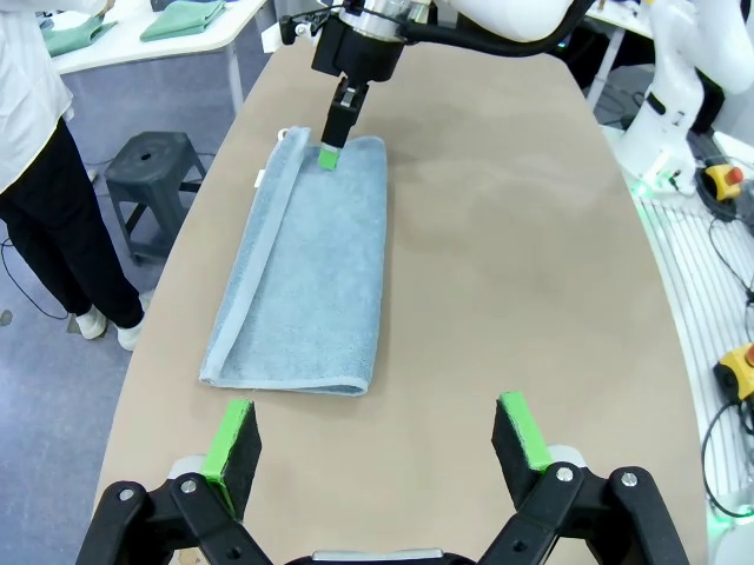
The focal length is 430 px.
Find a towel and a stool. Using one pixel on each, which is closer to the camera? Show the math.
Towel: pixel (297, 324), depth ≈ 40.4 cm
Stool: pixel (147, 171), depth ≈ 118.4 cm
Compare the depths: 40.4 < 118.4
Closer to the camera: towel
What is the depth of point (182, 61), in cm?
239.1
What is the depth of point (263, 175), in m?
0.510
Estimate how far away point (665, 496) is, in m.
0.317
